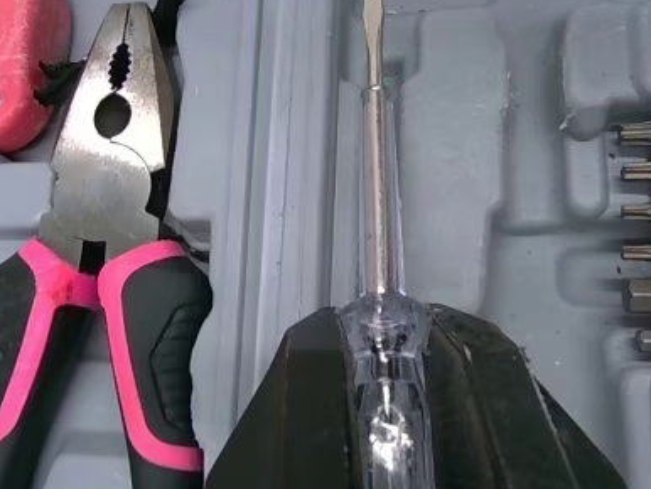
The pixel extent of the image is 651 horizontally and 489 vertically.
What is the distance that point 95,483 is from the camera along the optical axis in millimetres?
129

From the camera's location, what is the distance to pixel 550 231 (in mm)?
125

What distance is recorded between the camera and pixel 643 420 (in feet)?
0.366

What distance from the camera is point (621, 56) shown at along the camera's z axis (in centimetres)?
12.4

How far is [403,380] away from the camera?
9.1cm

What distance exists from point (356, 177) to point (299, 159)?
12 millimetres

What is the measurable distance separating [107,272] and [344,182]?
0.050 metres

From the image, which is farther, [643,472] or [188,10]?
[188,10]

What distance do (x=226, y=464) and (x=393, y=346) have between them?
0.033 meters

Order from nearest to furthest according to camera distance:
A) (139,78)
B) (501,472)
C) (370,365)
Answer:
(501,472) → (370,365) → (139,78)

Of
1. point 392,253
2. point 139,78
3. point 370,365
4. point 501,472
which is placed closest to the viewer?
point 501,472

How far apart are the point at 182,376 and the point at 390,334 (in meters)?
0.050

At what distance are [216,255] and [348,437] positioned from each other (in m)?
0.070

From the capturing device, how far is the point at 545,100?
13.0 centimetres

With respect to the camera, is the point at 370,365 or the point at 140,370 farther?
the point at 140,370

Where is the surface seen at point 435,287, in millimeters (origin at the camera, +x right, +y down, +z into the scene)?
(20, 8, 121)

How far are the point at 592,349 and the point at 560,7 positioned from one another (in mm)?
71

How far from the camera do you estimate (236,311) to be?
0.410 feet

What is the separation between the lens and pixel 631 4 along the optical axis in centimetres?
12.5

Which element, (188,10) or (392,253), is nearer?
(392,253)

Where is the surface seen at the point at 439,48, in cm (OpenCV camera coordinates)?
(2.2, -3.9, 13.2)

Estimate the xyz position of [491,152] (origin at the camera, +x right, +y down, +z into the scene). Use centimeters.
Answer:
(3.1, -1.7, 12.5)

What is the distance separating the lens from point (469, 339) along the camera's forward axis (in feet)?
0.266
